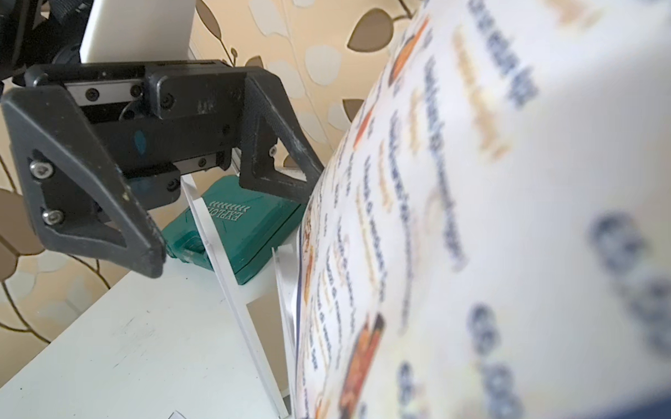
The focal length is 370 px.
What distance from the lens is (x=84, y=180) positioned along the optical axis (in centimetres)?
14.2

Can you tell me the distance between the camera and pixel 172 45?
0.199m

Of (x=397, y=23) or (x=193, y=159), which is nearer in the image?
(x=193, y=159)

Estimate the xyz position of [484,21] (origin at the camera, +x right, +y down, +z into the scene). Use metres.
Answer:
(0.028, -0.033, 0.075)

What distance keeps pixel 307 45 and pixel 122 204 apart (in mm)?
548

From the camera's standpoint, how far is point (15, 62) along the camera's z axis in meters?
0.220

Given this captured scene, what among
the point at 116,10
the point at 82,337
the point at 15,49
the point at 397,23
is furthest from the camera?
the point at 82,337

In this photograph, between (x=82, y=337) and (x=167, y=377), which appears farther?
(x=82, y=337)

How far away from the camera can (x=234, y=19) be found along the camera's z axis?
0.687 m

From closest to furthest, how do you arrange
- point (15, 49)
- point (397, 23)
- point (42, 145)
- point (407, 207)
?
point (407, 207), point (42, 145), point (15, 49), point (397, 23)

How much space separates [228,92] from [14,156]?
10.6 cm

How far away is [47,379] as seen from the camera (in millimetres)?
558

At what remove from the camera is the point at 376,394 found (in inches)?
2.44

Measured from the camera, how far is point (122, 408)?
0.456m

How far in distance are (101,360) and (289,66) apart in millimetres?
549

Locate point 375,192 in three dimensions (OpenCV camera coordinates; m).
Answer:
(0.009, -0.004, 0.089)

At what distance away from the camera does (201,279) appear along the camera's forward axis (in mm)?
619

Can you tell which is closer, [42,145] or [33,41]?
[42,145]

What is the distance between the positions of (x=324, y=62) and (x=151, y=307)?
18.91 inches

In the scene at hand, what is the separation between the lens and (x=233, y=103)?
222 millimetres

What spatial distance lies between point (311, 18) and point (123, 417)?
588mm

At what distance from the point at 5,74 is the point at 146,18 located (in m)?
0.115

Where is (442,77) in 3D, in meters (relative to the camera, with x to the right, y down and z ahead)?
(0.022, -0.025, 0.080)
